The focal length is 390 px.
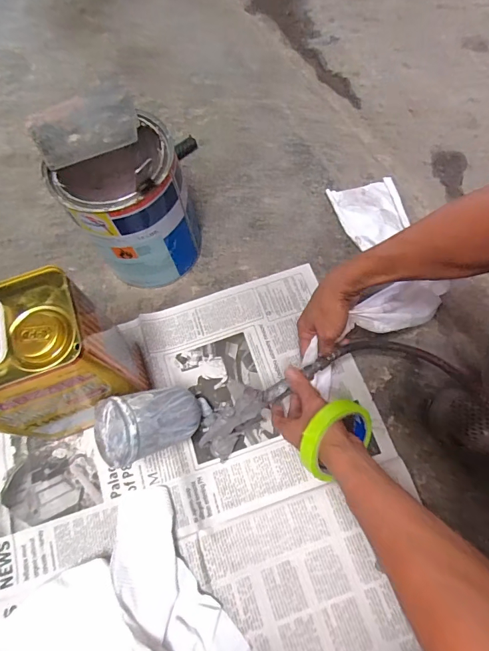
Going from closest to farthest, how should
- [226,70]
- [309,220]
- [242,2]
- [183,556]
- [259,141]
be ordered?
[183,556] → [309,220] → [259,141] → [226,70] → [242,2]

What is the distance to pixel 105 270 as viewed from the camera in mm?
657

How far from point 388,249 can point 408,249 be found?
24 mm

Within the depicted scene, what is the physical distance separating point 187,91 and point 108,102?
0.355m

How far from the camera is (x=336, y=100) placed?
821mm

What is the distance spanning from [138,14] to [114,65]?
0.199 m

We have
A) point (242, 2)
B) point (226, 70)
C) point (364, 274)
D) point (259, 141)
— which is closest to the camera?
point (364, 274)

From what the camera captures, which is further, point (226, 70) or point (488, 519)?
point (226, 70)

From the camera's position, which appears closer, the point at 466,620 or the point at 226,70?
the point at 466,620

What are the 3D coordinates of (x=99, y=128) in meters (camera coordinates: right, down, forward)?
(-0.186, -0.253, 0.495)

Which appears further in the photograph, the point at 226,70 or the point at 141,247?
the point at 226,70

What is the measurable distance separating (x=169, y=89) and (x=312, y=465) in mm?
783

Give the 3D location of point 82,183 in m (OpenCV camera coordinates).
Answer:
(-0.245, -0.214, 0.584)

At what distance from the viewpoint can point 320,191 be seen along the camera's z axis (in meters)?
0.696

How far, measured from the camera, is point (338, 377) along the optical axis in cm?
57.5

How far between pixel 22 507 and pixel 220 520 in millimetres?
272

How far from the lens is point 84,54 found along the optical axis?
855 mm

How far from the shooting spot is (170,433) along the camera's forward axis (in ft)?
1.515

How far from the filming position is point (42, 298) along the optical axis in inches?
14.32

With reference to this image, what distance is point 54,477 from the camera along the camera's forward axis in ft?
1.774

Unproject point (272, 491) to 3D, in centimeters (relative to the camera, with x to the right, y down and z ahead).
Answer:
(3.8, 22.6, 52.6)

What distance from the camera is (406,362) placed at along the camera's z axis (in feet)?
1.889

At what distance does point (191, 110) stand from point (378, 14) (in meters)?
0.510
